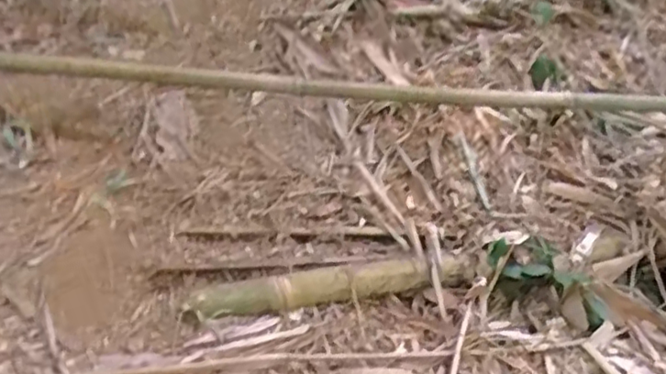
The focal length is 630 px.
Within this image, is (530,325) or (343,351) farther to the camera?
(530,325)

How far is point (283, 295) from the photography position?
1.111 meters

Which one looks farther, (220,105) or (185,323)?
(220,105)

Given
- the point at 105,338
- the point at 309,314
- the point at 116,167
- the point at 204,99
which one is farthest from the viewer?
the point at 204,99

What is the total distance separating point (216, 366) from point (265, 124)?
21.24 inches

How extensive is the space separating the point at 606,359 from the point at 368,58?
82.9 centimetres

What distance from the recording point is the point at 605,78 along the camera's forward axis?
1.676 meters

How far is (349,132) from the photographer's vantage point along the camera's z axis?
1369 mm

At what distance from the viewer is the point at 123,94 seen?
134.0 cm

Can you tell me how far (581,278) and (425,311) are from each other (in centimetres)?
30.6

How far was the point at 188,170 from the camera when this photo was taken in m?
1.253

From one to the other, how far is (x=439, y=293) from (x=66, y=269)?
0.664 meters

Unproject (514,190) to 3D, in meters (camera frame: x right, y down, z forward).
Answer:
(0.386, 0.007, 1.351)

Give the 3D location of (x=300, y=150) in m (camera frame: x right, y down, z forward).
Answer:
(-0.068, -0.076, 1.326)

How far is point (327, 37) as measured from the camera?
1549 millimetres

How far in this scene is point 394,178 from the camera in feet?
4.402

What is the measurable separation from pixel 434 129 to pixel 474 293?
1.288 feet

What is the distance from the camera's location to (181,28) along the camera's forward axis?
4.763 feet

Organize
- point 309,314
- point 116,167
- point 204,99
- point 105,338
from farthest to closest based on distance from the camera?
point 204,99
point 116,167
point 309,314
point 105,338

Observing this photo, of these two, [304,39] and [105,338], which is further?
[304,39]

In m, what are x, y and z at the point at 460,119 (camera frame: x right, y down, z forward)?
(0.284, -0.150, 1.409)

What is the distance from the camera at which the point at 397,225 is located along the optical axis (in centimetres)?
124.4

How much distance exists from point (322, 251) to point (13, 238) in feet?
1.849
